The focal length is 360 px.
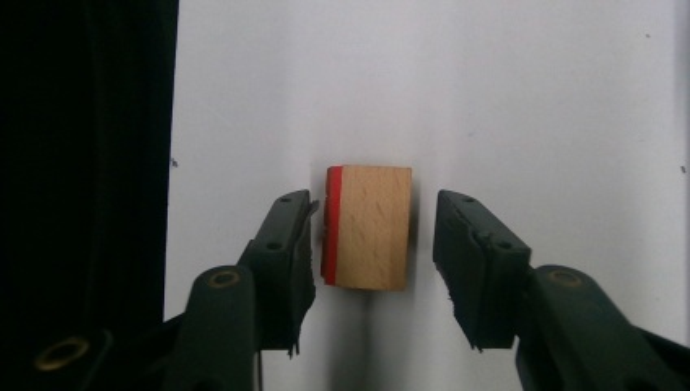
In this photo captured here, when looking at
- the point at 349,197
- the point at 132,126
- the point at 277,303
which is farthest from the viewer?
the point at 132,126

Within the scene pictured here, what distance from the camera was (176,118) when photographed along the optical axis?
12.4cm

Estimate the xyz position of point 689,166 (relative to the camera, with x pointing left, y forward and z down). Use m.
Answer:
(-0.107, 0.110, -0.009)

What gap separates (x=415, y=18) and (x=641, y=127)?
0.080 metres

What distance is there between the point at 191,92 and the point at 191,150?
0.82 inches

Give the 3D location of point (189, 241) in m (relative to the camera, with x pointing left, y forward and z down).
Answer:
(0.054, 0.123, 0.016)

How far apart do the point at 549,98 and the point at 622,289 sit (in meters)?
0.065

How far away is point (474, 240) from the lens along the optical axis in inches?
2.90

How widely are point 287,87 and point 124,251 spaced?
0.295 ft

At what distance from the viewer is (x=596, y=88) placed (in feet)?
0.370

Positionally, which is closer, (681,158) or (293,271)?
(293,271)

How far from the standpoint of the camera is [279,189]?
0.121m

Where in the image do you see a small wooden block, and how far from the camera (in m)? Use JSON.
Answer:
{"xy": [368, 227], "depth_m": 0.102}

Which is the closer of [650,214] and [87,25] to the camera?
[650,214]

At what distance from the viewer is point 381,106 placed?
0.390 feet

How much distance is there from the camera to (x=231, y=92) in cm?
12.4

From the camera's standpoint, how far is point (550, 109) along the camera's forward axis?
0.114 meters

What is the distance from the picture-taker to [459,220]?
0.081 m
